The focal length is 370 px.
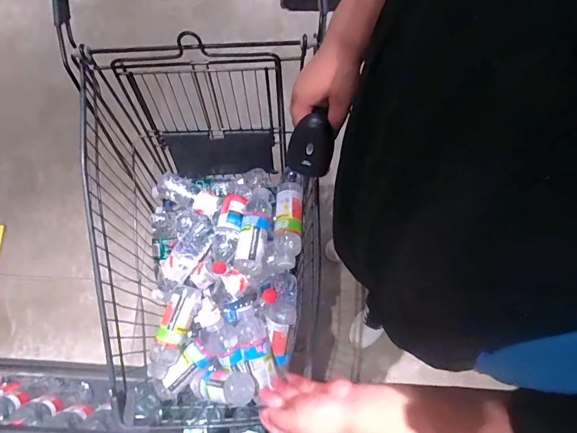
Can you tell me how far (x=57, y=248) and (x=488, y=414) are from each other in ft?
5.449

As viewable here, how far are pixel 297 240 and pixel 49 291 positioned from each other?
1255 millimetres

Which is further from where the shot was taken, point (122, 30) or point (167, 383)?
point (122, 30)

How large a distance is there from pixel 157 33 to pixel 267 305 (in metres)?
1.340

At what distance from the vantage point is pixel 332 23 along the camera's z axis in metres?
0.468

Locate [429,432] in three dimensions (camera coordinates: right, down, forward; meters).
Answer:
(0.150, 0.230, 0.394)

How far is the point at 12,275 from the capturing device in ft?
5.044

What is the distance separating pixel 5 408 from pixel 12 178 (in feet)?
2.985

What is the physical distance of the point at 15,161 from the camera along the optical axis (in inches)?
60.47

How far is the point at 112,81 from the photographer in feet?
2.548

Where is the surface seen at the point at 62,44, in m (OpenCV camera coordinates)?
(-0.412, -0.315, 0.674)

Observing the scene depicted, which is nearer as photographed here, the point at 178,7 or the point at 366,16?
the point at 366,16

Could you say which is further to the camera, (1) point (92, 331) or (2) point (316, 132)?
(1) point (92, 331)

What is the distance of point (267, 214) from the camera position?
90.4 cm

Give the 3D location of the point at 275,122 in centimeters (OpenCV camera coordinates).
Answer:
(-3.1, -22.1, 86.9)

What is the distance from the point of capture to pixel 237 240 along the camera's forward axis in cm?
88.7

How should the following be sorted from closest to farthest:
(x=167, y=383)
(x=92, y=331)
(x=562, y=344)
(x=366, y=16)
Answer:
(x=562, y=344)
(x=366, y=16)
(x=167, y=383)
(x=92, y=331)

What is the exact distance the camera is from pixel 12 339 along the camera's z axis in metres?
1.495

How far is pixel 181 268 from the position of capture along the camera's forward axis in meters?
0.889

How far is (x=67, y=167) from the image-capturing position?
5.271 feet

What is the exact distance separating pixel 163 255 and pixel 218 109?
1.299 ft

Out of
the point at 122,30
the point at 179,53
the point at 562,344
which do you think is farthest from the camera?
the point at 122,30

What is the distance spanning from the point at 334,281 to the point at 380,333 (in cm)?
25.9
